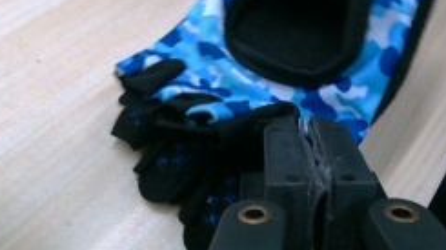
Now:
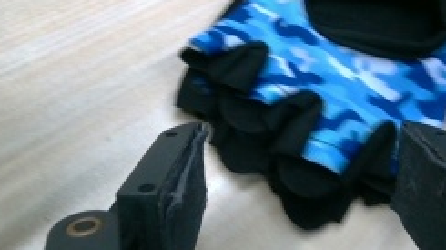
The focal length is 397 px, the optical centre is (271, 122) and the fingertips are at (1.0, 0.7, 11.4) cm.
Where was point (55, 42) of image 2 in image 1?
[9, 140]
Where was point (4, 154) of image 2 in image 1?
out of view
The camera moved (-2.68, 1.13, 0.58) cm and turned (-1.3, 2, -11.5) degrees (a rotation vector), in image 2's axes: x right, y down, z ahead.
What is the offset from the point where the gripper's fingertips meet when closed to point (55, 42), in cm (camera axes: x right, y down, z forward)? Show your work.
Same point in image 1: (9, 140)
Lens distortion: small
With the camera's turn undone = (9, 140) rotated by (1.3, -2, 11.5) degrees = (-9, 76)
Parallax in x = -9 - 55 = -64 px
Pixels from centre = -9 - 271 = -280 px
Depth = (focal length * move right - pixels from centre * move ahead) / parallax = (397 * (-2.68) - (-280) * 0.58) / (-64) = (-1063.96 - (-162.4)) / (-64) = -901.56 / (-64) = 14.1 cm
Right of the camera = (x - centre x) * depth / focal length = (55 - 271) * 14.1 / 397 = -7.7 cm
Down from the camera = (y - centre y) * depth / focal length = (42 - 122) * 14.1 / 397 = -2.8 cm
From the fingertips = (right, down, depth) - fingertips = (-7.7, -2.8, 14.1) - (1.0, 0.7, 11.4) = (-8.7, -3.5, 2.7) cm
If I closed now, would that point be between the fingertips? no
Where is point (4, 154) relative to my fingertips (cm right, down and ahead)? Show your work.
Same point in image 1: out of view, so can't triangulate
Depth by eye ≈ 11.6 cm
Right of the camera = (x - centre x) * depth / focal length = (4 - 271) * 11.6 / 397 = -7.8 cm
Down from the camera = (y - centre y) * depth / focal length = (154 - 122) * 11.6 / 397 = 0.9 cm
From the fingertips = (right, down, depth) - fingertips = (-7.8, 0.9, 11.6) - (1.0, 0.7, 11.4) = (-8.8, 0.2, 0.2) cm
If I closed now, would that point be between the fingertips? no
